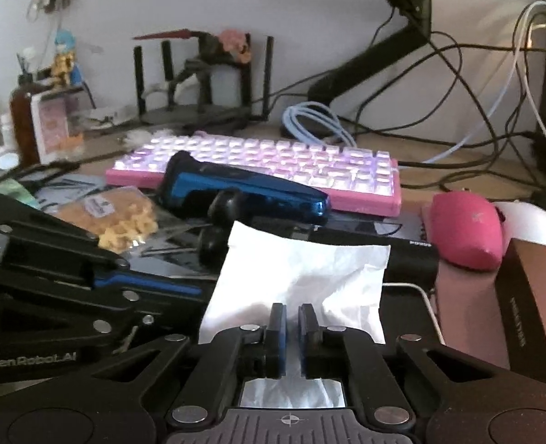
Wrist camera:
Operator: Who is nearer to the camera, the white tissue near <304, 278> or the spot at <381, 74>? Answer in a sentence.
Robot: It's the white tissue near <304, 278>.
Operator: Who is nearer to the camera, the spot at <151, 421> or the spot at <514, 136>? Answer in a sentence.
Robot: It's the spot at <151, 421>.
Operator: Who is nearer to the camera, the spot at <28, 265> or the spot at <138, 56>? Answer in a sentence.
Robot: It's the spot at <28, 265>.
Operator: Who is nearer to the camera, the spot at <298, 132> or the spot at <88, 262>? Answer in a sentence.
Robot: It's the spot at <88, 262>.
